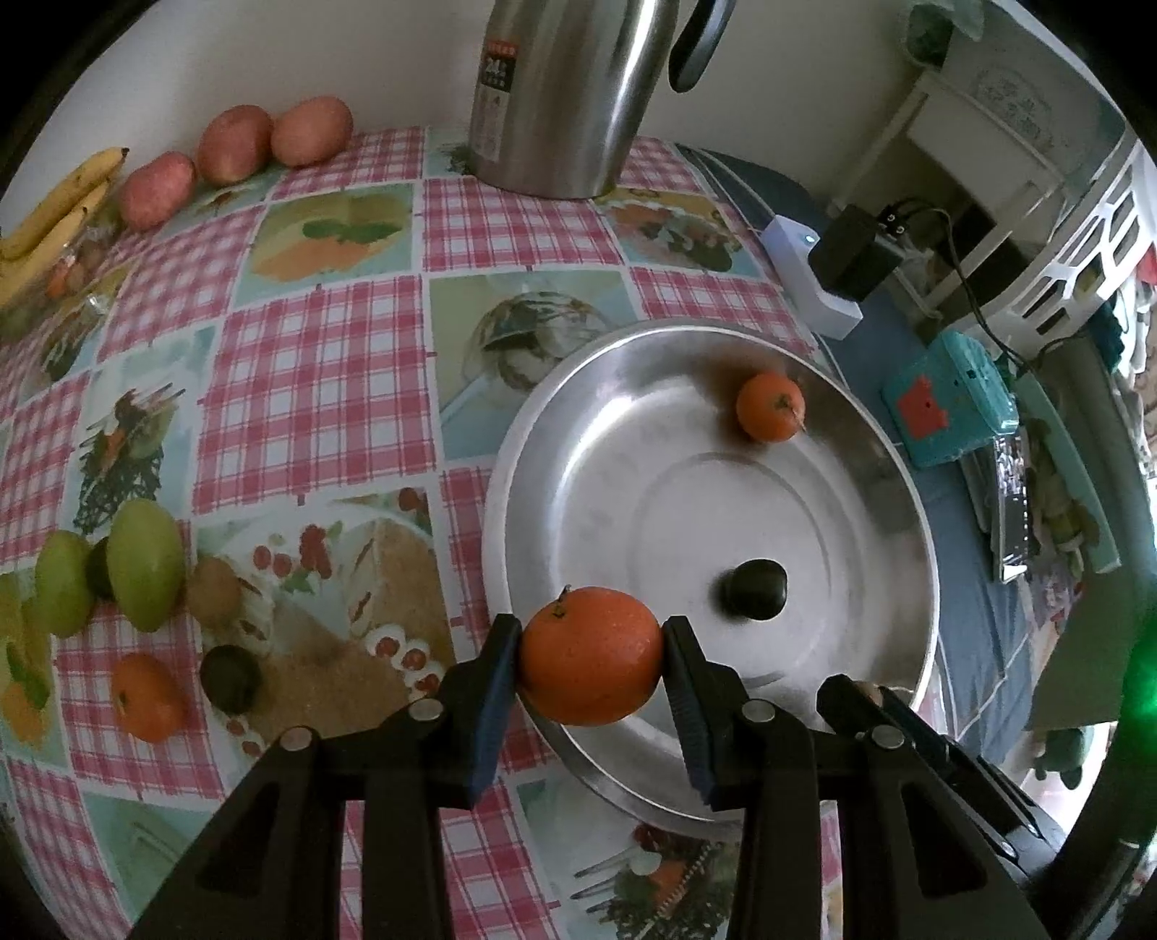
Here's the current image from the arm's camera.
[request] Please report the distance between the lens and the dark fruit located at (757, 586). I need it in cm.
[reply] 17.7
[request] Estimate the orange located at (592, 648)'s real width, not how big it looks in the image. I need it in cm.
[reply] 3.6
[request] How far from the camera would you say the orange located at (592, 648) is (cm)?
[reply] 10.3
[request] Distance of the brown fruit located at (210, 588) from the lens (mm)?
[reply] 121
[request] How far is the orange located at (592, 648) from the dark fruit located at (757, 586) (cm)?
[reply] 10.3
